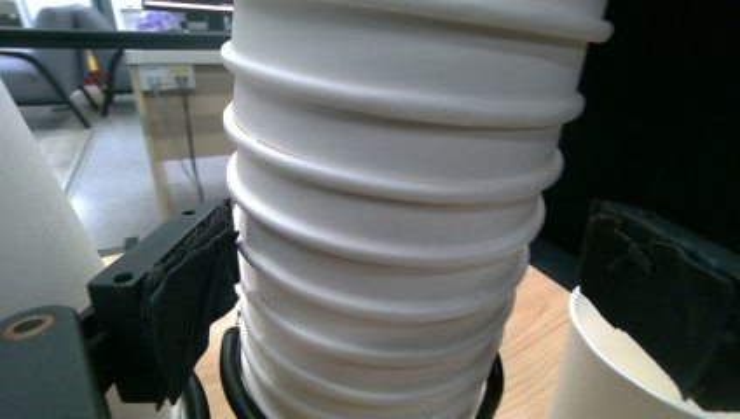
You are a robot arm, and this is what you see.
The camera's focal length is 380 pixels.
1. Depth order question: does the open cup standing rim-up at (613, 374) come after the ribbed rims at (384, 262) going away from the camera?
yes
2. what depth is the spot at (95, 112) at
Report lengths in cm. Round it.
I'd say 298 cm.
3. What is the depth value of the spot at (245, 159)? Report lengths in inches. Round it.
It's roughly 3 in from the lens.
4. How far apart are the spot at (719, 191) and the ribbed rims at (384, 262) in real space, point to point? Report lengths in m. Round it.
approx 0.95 m
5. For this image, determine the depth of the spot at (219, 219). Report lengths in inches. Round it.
Roughly 3 in.
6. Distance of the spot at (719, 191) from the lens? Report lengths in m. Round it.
0.73 m.
